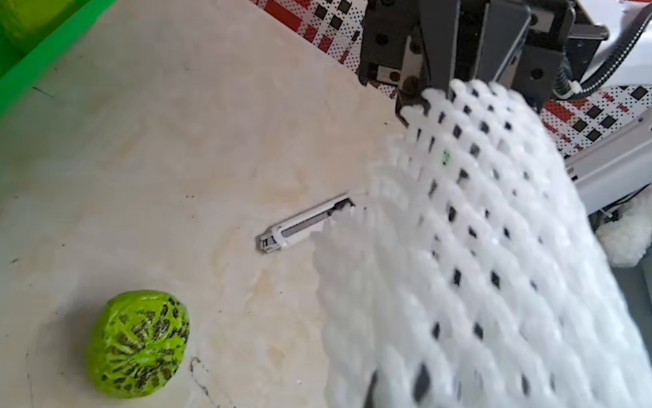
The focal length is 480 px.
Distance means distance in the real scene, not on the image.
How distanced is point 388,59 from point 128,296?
27.6cm

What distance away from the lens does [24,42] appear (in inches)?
20.11

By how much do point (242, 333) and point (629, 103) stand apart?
665 mm

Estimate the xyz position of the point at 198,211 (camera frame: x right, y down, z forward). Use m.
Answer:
(-0.129, 0.003, 0.537)

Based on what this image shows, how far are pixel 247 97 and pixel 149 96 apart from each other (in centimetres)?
12.1

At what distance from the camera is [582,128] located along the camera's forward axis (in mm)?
765

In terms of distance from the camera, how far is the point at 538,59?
217mm

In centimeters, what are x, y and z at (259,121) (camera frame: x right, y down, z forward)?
(-8.3, -10.4, 64.0)

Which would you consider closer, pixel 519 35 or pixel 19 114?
pixel 519 35

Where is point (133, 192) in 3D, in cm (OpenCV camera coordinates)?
(-18.7, -1.5, 52.0)

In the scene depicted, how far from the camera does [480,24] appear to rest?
203mm

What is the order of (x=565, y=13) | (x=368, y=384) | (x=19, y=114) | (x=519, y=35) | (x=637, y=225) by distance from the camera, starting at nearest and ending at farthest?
1. (x=368, y=384)
2. (x=519, y=35)
3. (x=565, y=13)
4. (x=19, y=114)
5. (x=637, y=225)

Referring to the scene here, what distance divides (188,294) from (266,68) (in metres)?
0.339

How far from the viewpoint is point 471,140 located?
10.4 centimetres

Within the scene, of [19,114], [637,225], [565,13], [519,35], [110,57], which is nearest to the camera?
[519,35]

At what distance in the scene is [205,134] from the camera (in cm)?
59.2

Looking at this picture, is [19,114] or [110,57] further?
[110,57]

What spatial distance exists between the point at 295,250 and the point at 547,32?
39.0 cm

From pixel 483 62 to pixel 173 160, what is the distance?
1.429 feet

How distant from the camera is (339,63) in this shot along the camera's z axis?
0.783 metres

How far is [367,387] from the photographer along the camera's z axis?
0.083 m

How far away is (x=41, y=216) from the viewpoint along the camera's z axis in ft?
1.551
